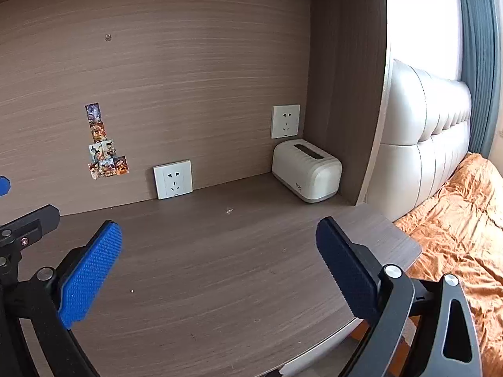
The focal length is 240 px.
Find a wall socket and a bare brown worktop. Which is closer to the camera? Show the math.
Wall socket: at (173, 179), depth: about 54.0 cm
Bare brown worktop: at (219, 272), depth: about 36.4 cm
Depths: 36.4 < 54.0
Closer: bare brown worktop
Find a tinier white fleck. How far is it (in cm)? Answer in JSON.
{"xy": [132, 290], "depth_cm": 32.2}
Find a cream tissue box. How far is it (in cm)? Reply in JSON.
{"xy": [306, 169], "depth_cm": 50.4}
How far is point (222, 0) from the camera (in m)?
0.424
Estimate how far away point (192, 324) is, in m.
0.274
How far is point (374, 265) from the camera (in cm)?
7.0
